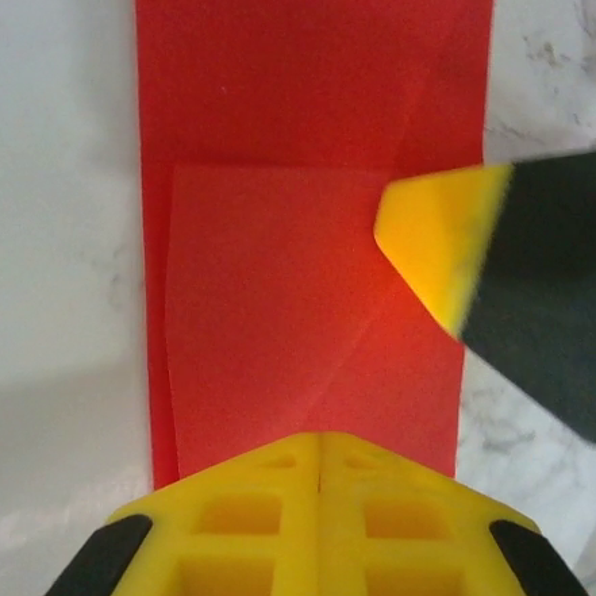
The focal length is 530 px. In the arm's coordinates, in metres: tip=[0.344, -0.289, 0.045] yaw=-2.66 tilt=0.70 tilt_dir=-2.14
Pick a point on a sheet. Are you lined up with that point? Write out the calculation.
Sheet: at (289, 138)
Spot straight below the gripper: (238, 406)
Offset right in the image ≈ 0.013 m
Offset up in the image ≈ 0.060 m
Image right, in the arm's axes = (cos(yaw), sin(yaw)) = (cos(-2.66), sin(-2.66)) = (-0.886, -0.463)
Image up, in the arm's axes = (-sin(yaw), cos(yaw)) = (0.463, -0.886)
Move = offset right × image right + offset up × image up = 0.013 × (-0.886, -0.463) + 0.060 × (0.463, -0.886) = (0.016, -0.059) m
New position = tip + move = (0.344, -0.289) + (0.016, -0.059) = (0.360, -0.348) m
Length of the move = √(0.016² + (-0.059)²) = 0.061 m
Lined up (within 0.02 m)? 0.061 ≥ 0.02, so no
